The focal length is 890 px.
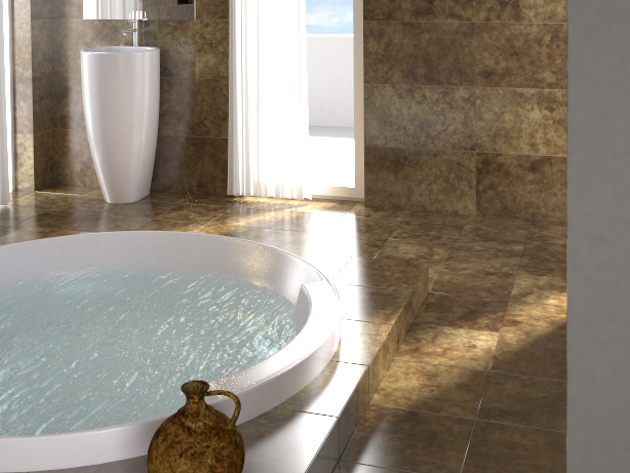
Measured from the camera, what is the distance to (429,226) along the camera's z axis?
4.85m

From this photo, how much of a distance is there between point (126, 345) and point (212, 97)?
2357 millimetres

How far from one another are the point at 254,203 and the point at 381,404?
8.07 feet

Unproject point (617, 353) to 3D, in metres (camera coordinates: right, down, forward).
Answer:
(0.34, 0.13, 1.07)

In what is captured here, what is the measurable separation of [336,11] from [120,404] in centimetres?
1768

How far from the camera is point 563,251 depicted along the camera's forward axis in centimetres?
442

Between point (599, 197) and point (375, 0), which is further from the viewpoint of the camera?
point (375, 0)

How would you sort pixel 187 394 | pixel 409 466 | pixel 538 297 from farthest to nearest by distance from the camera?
pixel 538 297
pixel 409 466
pixel 187 394

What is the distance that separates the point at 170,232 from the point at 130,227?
0.88 metres

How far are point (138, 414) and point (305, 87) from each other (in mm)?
2687

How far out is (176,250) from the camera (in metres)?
4.05

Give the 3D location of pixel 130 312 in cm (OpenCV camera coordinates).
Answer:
(-70, 27, 356)

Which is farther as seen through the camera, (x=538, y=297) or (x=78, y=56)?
(x=78, y=56)

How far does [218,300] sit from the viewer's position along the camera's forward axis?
3674 mm

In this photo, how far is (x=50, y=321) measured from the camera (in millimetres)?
3479

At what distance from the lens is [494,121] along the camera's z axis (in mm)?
4842

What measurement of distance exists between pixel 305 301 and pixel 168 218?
1.90m

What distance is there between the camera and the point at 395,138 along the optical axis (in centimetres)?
504

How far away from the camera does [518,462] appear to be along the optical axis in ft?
8.90

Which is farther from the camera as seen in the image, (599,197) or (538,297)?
(538,297)

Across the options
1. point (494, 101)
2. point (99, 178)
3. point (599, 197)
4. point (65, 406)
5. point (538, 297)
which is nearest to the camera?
point (599, 197)

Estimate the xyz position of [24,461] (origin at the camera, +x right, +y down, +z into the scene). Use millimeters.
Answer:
(-729, 539, 2459)

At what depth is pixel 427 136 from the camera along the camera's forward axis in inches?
196
